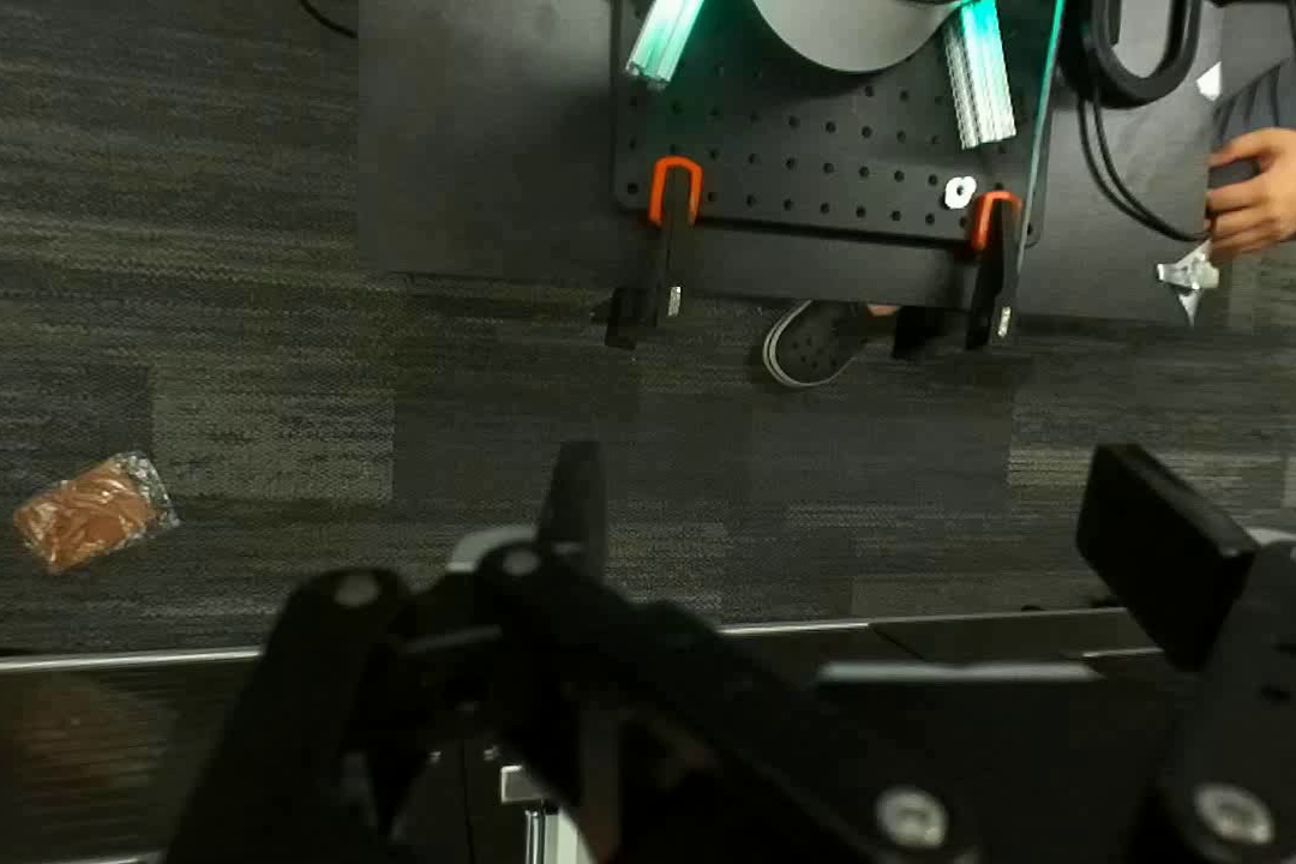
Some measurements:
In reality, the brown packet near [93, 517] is 11.4 cm wide.
